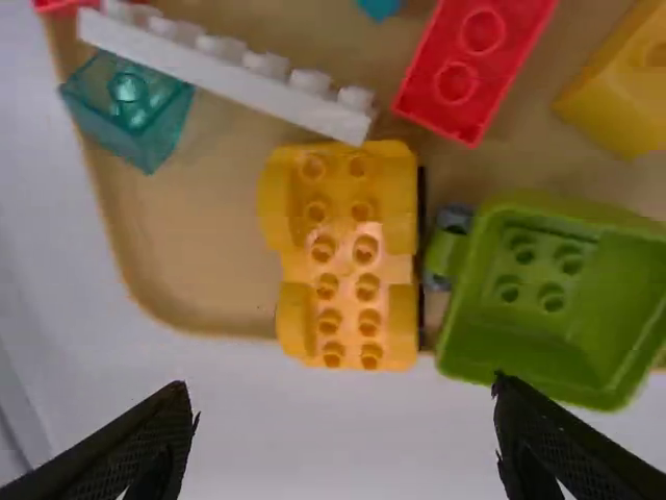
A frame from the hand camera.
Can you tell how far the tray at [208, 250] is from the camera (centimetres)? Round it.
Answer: 19 centimetres
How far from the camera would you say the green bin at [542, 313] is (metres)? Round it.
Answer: 0.14 metres
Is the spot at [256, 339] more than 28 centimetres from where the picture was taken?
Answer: no
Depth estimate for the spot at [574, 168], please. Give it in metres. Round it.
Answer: 0.15 metres
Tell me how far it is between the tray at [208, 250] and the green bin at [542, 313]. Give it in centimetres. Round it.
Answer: 14 centimetres
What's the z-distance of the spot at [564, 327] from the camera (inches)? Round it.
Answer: 6 inches
